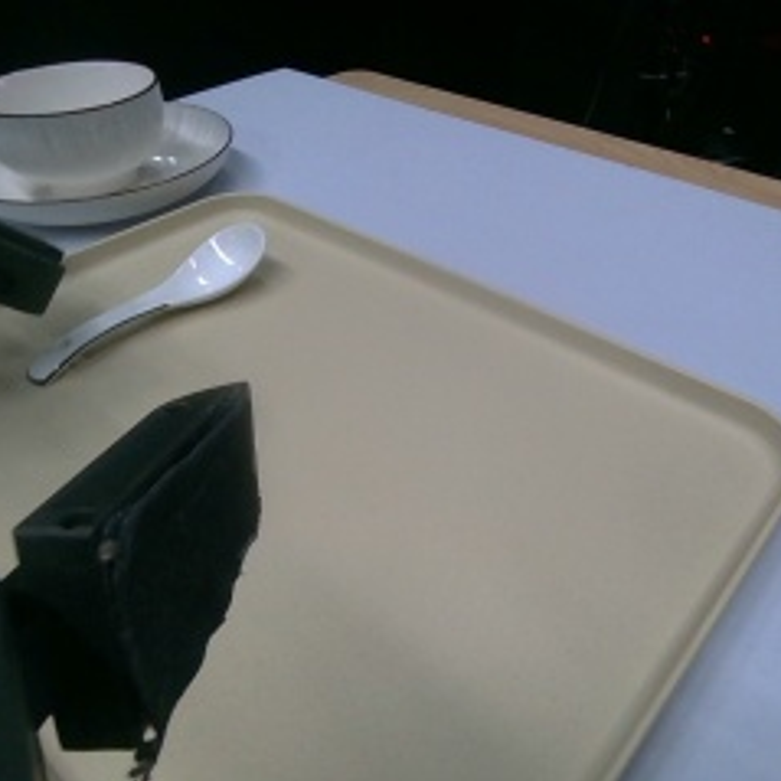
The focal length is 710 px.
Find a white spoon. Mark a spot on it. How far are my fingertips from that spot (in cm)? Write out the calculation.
Where the fingertips would meet: at (519, 433), depth ≈ 11.2 cm
White spoon: at (227, 256), depth ≈ 38.6 cm
Forward = object depth − fingertip depth = 38.6 − 11.2 = 27.4 cm
Right of the fingertips ≈ -13.7 cm
Down from the fingertips ≈ -8.0 cm
Total distance = √(forward² + right² + down²) = √(27.4² + (-13.7)² + (-8.0)²) = 31.7 cm
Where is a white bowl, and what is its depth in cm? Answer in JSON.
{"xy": [66, 116], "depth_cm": 40.9}
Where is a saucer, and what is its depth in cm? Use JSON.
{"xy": [17, 200], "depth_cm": 41.9}
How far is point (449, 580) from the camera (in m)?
0.25
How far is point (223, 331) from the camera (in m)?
0.36
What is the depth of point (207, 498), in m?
0.08
